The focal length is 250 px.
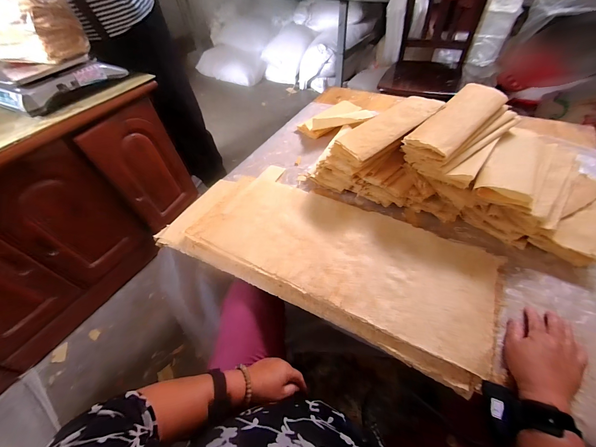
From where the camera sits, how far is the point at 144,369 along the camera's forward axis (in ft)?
3.084

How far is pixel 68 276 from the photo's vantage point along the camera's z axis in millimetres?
997

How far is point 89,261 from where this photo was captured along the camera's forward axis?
1.048 meters

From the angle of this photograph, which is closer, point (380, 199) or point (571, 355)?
point (571, 355)

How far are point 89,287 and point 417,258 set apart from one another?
1265 millimetres

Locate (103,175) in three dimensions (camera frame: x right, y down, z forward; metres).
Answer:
(-0.720, -0.180, 0.943)

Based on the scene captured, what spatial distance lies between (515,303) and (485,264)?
0.088m

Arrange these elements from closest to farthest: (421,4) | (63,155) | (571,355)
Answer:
(571,355), (63,155), (421,4)

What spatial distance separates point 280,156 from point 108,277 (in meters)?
0.933

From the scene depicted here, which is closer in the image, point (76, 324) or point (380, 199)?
point (380, 199)

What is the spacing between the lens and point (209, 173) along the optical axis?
141.9cm

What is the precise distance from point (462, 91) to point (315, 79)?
1.884 m

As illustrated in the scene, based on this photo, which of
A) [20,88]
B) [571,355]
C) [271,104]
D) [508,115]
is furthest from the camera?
[271,104]

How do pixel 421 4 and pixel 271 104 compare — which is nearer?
pixel 421 4

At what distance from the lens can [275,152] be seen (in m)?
0.911

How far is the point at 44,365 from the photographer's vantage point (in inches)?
38.15

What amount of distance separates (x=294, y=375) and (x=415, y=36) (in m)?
1.840

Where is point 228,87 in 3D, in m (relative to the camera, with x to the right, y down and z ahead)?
(-0.670, -1.314, 2.448)

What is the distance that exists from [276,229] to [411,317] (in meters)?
0.357

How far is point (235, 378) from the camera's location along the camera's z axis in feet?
1.455

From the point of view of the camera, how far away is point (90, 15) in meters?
0.842

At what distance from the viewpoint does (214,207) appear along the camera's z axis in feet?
2.355

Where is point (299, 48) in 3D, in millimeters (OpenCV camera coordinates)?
(16, -1610, 2344)
